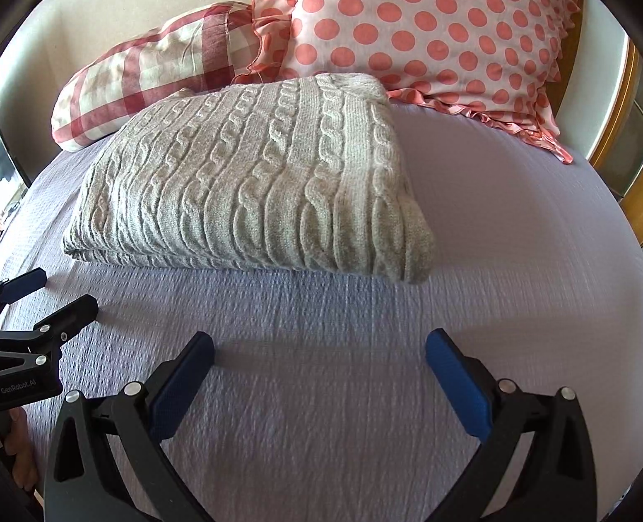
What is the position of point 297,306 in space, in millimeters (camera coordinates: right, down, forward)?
(-11, 21, 117)

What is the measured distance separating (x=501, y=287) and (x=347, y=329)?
0.315 feet

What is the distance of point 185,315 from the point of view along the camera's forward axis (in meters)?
0.113

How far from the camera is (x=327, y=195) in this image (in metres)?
0.089

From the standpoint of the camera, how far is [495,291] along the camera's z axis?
0.395 ft

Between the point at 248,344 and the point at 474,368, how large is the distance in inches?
3.65

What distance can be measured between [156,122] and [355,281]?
0.583 feet

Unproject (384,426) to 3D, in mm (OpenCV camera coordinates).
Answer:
(26, 68, 86)

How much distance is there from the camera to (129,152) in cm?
11.7

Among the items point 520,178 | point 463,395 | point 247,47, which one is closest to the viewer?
point 463,395

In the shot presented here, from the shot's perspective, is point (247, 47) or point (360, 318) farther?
point (247, 47)

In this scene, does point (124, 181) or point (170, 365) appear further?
point (124, 181)

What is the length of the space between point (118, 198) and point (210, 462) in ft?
0.463

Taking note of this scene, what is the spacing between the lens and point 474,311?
0.114 meters

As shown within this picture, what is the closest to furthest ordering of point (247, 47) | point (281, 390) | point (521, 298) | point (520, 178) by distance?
point (281, 390)
point (521, 298)
point (520, 178)
point (247, 47)

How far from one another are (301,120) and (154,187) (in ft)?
0.273

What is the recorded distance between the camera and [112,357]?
0.097 meters

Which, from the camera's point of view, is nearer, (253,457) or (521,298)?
(253,457)

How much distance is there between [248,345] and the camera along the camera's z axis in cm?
10.6

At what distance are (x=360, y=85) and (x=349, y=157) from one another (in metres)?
0.086

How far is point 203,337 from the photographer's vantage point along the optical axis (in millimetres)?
97

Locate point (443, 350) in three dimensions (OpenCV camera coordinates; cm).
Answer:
(4.9, 3.6, 8.9)

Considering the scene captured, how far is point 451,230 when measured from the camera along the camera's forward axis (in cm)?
14.7
